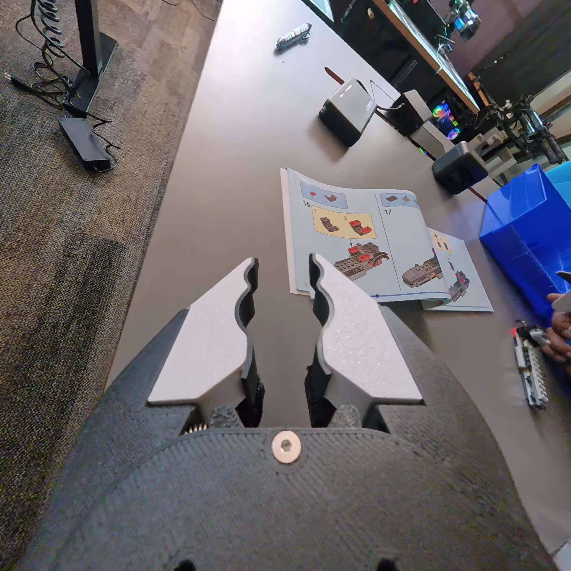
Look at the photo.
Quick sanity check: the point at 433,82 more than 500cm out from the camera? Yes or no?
No.

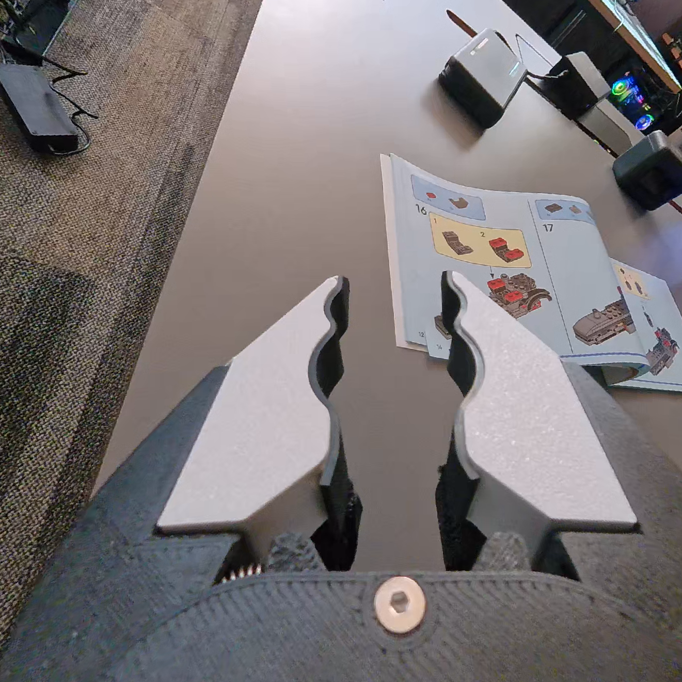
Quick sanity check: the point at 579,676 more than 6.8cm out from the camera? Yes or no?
No.

